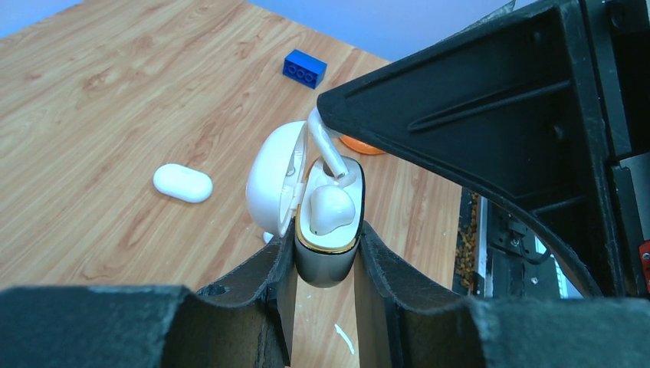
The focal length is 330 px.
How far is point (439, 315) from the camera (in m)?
0.04
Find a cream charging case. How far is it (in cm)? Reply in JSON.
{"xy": [280, 187], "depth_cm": 10.0}
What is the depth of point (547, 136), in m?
0.11
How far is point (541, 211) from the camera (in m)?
0.11
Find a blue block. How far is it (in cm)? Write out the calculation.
Position in the image: (303, 69)
Edge pixels: (285, 59), (322, 77)
Size in pixels = √((322 − 285)² + (77 − 59)²) = 41 px
True size ≈ 6.9 cm
Depth = focal length × true size / size in pixels = 330 × 6.9 / 41 = 55.5 cm
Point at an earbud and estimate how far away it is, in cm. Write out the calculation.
Position in the image: (330, 201)
Edge pixels: (331, 184), (332, 230)
Size in pixels = √((332 − 331)² + (230 − 184)²) = 46 px
True size ≈ 1.5 cm
Depth = focal length × true size / size in pixels = 330 × 1.5 / 46 = 10.8 cm
